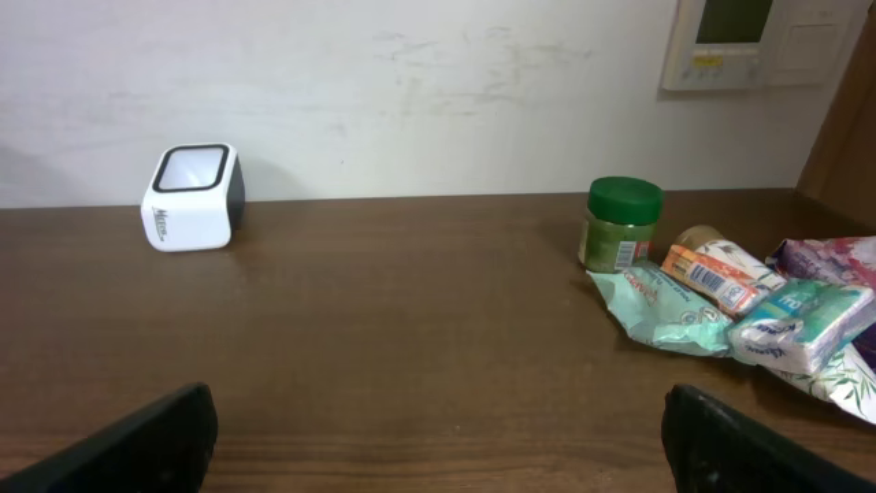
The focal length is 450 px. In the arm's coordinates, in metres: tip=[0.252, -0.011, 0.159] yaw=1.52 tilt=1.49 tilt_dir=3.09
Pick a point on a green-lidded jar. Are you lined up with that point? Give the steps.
Green-lidded jar: pixel (624, 203)
Where the gripper would land if it went straight down: below the picture
Gap right in the picture ≈ 0.169 m
Gap up in the picture ≈ 0.303 m
Picture right, in the arm's axes = (cos(yaw), sin(yaw)) = (cos(1.52), sin(1.52)) = (0.051, 0.999)
Picture up, in the arm's axes = (-sin(yaw), cos(yaw)) = (-0.999, 0.051)
Move = gap right × picture right + gap up × picture up = 0.169 × (0.051, 0.999) + 0.303 × (-0.999, 0.051) = (-0.294, 0.184) m
Target = tip + move = (0.252, -0.011) + (-0.294, 0.184) = (-0.042, 0.173) m
Length of the move = √((-0.294)² + 0.184²) = 0.347 m
Lined up (within 0.02 m)? 0.347 ≥ 0.02, so no
